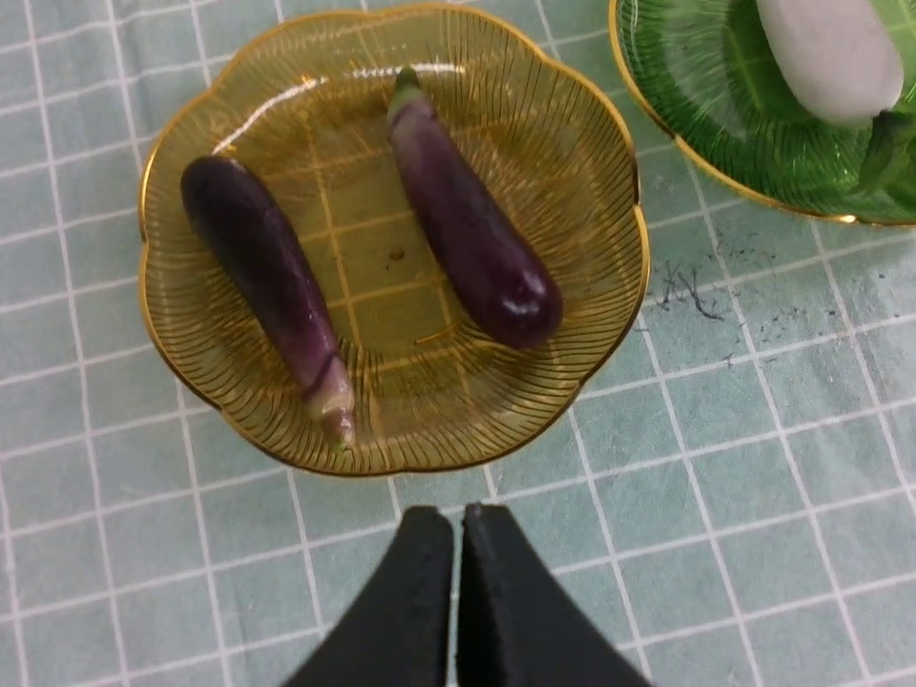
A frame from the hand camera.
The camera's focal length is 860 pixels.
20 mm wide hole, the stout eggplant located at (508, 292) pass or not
no

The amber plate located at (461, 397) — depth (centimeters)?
about 42.9 cm

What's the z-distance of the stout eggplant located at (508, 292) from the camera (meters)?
about 0.400 m

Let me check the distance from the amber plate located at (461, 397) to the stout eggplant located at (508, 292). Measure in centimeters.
about 6.2 cm

